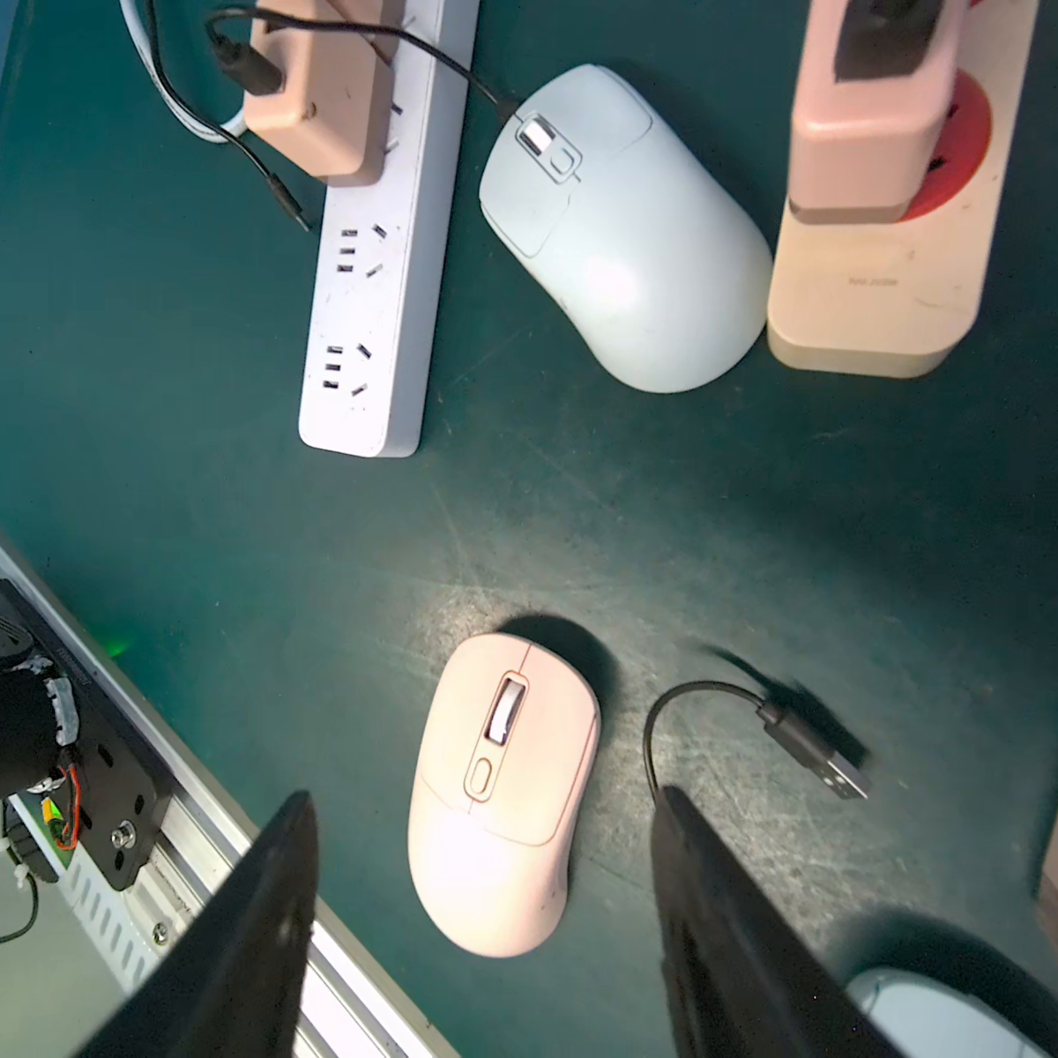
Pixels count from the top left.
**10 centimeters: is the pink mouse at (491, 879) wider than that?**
Nope

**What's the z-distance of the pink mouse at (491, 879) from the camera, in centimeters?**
19.0 centimeters

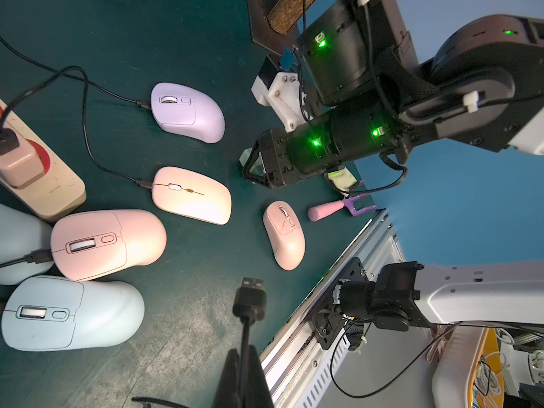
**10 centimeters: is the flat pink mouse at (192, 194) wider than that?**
Nope

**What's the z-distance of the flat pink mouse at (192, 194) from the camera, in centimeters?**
28.7 centimeters

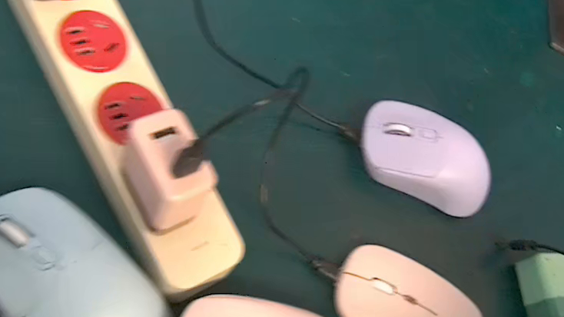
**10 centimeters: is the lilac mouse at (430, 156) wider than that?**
Nope

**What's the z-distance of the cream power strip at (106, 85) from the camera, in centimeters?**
27.3 centimeters

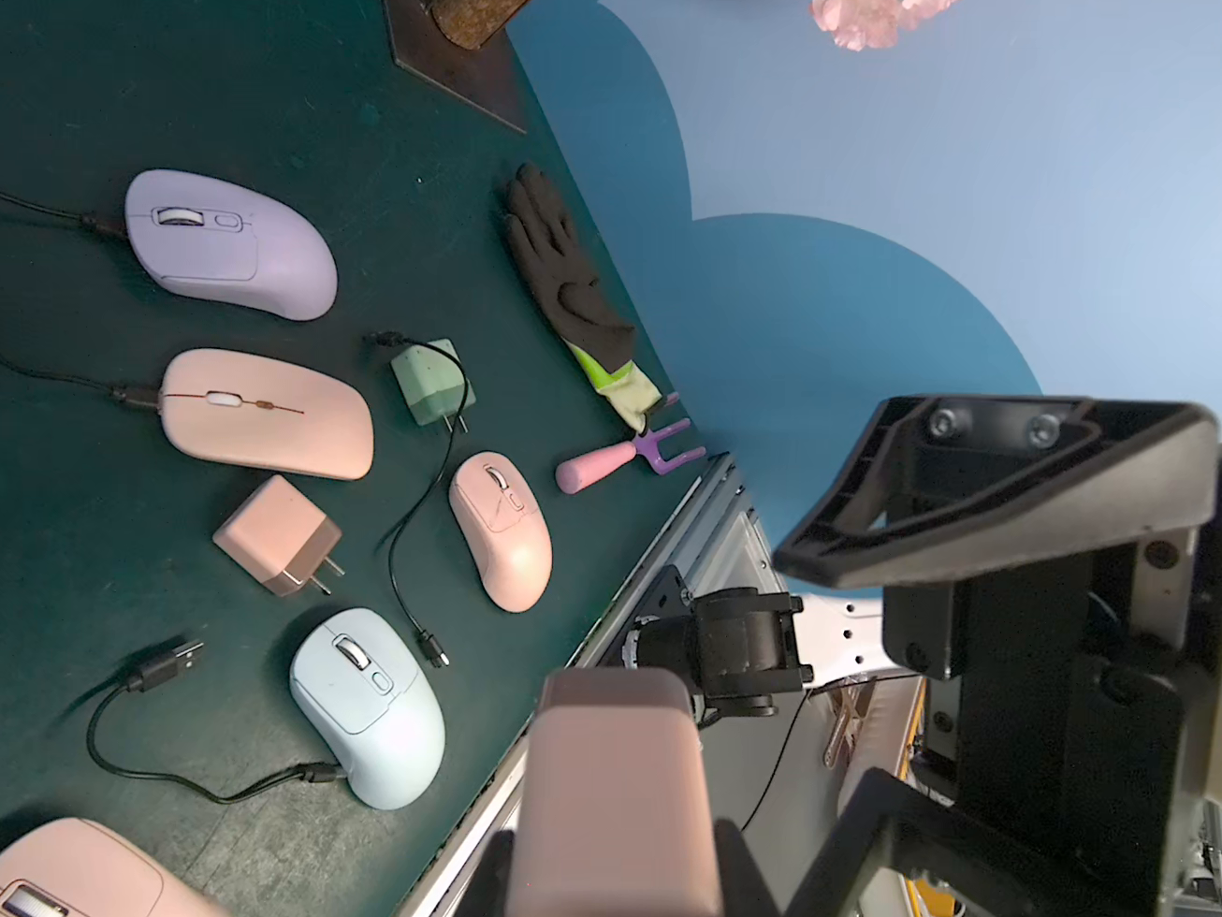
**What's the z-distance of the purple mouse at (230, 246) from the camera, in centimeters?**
32.5 centimeters

